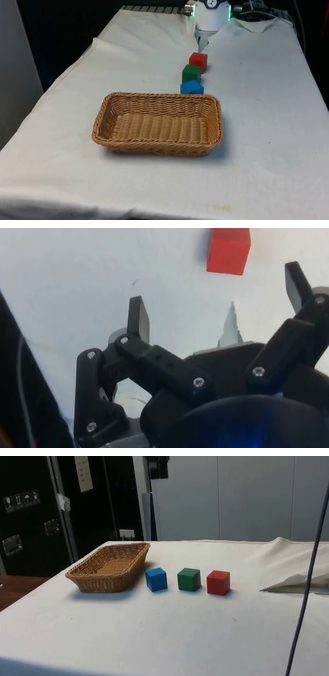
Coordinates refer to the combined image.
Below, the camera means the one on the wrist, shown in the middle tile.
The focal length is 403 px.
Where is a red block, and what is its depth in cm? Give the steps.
Position in the image: (229, 248)
Edge pixels: (208, 245), (249, 250)
Size in pixels = sqrt((249 - 208)^2 + (250 - 245)^2) = 41 px
Real size: about 5.1 cm
Distance = focal length * real size / size in pixels = 403 * 5.1 / 41 = 50.1 cm
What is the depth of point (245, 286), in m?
0.606
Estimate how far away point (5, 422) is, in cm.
122.7
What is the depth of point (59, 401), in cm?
84.7
